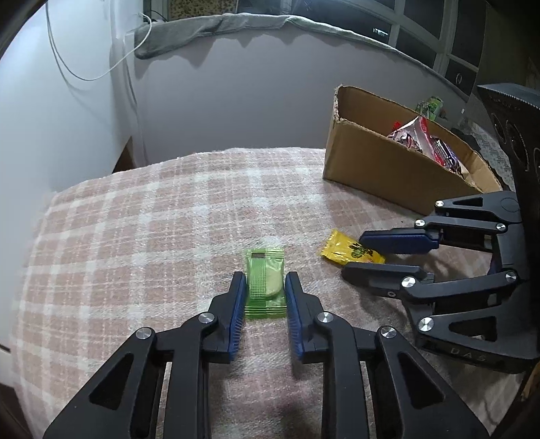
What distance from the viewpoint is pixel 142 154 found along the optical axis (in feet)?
1.85

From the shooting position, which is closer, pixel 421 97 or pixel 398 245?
pixel 398 245

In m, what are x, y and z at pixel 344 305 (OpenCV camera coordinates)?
(0.048, 0.054, 0.118)

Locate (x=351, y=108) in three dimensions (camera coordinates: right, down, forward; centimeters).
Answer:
(12.2, -16.6, 26.5)

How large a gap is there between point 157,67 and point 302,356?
63.2 centimetres

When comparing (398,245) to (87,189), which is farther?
(87,189)

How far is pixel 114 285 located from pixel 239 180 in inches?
5.24

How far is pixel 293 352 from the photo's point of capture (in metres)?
0.10

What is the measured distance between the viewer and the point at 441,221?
0.343 ft

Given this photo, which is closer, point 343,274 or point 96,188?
point 343,274

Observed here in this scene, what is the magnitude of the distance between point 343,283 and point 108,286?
16.3 centimetres

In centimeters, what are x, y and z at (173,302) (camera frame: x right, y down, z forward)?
(-5.9, 5.1, 11.0)

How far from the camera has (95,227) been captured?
13.6 centimetres

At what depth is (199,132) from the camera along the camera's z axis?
22.57 inches

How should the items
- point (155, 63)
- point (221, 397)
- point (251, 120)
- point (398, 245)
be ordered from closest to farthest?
point (221, 397) < point (398, 245) < point (155, 63) < point (251, 120)

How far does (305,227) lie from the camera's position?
155mm

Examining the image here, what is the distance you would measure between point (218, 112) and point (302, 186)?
49.1 centimetres

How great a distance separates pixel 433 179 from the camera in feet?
0.46

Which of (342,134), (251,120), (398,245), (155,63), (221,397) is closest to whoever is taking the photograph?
(221,397)

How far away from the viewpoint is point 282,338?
0.10m

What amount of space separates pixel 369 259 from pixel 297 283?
0.198ft

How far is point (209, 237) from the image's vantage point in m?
0.14

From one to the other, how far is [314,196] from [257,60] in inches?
19.72
